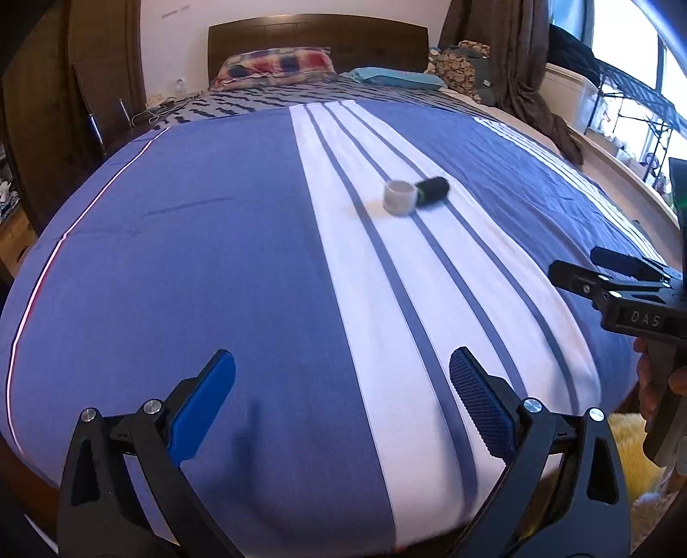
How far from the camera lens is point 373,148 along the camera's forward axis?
399 mm

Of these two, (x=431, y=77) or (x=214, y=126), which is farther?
(x=431, y=77)

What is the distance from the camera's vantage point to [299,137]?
1.428 feet

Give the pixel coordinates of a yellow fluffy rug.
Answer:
[631,455]

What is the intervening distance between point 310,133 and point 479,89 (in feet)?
4.60

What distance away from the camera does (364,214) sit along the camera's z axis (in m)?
0.26

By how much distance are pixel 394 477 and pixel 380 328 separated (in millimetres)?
96

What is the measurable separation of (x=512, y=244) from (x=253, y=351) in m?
0.26

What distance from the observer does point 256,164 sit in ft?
1.13

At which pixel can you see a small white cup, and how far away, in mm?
(400,198), 250 mm

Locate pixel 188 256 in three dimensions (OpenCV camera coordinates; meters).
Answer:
(-0.143, -0.019, 0.212)

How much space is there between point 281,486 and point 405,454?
0.227ft

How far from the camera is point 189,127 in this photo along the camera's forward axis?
21.89 inches

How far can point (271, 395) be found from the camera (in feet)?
0.45

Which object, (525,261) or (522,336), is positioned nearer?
(522,336)

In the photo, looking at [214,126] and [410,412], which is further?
[214,126]

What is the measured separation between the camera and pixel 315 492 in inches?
4.06

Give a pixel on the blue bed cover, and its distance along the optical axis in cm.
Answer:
[193, 258], 21.0 cm

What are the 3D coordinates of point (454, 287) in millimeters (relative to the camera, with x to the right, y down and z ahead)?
(87, 8, 199)

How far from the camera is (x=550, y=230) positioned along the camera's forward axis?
261mm
